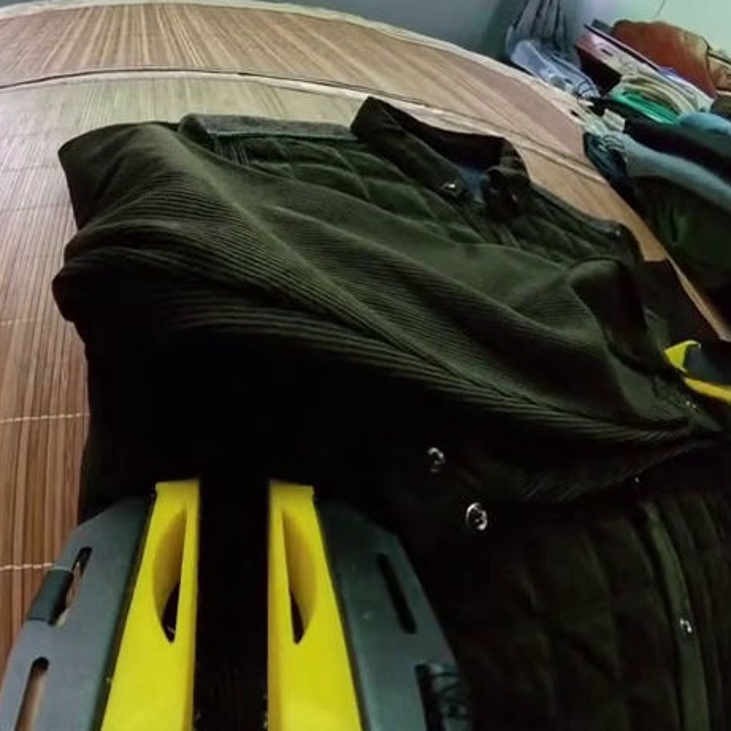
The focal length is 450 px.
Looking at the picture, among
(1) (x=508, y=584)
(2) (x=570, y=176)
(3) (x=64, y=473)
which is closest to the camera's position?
(3) (x=64, y=473)

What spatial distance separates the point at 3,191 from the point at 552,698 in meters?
0.59

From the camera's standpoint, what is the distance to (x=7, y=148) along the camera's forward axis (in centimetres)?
38.0

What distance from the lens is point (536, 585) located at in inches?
9.64

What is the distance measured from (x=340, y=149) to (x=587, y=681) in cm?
55.0

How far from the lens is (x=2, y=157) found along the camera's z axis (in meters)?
0.37

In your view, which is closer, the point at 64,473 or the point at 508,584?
the point at 64,473

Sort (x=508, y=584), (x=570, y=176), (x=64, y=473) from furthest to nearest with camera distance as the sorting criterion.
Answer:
(x=570, y=176)
(x=508, y=584)
(x=64, y=473)

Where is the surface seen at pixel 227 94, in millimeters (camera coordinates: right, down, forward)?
(-163, -400, 588)

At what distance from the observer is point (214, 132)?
1.444 ft

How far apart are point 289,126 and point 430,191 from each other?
0.18 m

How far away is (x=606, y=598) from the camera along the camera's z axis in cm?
26.5

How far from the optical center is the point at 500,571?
0.24 meters

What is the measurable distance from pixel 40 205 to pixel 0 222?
4.0 cm

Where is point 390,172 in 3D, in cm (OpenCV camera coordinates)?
(3.9, -22.5, 52.5)

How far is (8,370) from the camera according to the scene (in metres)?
0.22

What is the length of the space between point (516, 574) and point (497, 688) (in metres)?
0.07

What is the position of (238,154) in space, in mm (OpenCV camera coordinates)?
(-112, -219, 433)

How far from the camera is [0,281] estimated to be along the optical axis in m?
0.26

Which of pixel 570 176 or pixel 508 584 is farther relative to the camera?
pixel 570 176

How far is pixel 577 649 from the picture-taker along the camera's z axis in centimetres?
23.3

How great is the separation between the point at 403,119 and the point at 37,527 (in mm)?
644
